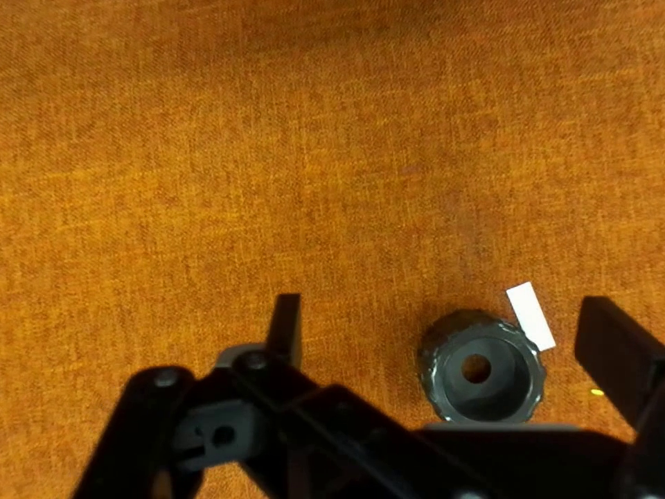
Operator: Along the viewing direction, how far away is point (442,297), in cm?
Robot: 26.5 centimeters.
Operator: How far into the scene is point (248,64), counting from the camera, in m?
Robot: 0.269 meters.
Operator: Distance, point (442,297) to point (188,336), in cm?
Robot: 13.5 centimeters.
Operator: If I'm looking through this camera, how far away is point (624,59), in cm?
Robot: 25.9 centimeters.
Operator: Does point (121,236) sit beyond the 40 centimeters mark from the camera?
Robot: Nope.
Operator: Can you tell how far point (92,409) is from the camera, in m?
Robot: 0.273 meters.
